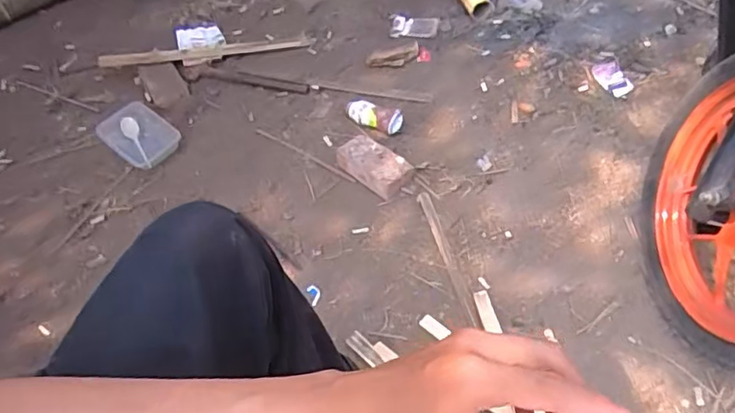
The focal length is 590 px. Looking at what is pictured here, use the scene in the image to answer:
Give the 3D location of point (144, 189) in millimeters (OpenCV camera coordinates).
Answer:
(-473, -37, 1259)

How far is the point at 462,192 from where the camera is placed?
1195mm

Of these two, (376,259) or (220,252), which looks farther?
(376,259)

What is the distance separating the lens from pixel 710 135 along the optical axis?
37.68 inches

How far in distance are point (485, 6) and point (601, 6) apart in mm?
331

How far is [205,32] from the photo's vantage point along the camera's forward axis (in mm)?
1640

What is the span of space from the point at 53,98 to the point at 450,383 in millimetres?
1521

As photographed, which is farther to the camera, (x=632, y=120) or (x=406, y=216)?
(x=632, y=120)

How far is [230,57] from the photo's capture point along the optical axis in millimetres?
1557

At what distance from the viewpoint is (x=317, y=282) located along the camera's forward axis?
3.548 ft

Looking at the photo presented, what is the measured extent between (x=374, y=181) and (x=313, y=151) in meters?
0.206

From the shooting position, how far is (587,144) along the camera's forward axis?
1261 millimetres

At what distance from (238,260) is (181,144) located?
0.941 meters

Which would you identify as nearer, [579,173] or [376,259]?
[376,259]

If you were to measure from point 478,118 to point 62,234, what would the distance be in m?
0.920

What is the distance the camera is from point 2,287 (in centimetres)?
114.1

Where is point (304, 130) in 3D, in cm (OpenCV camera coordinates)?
(-14.4, -17.8, 135.1)

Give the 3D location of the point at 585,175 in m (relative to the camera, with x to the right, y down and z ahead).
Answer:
(0.449, -0.064, 1.208)

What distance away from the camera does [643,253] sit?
106.3cm

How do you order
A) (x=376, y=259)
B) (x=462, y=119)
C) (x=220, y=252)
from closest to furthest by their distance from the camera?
(x=220, y=252) < (x=376, y=259) < (x=462, y=119)

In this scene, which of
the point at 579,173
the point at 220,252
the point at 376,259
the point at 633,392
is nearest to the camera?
the point at 220,252

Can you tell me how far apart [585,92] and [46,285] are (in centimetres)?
121.0

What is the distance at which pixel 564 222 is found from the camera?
1.132 m
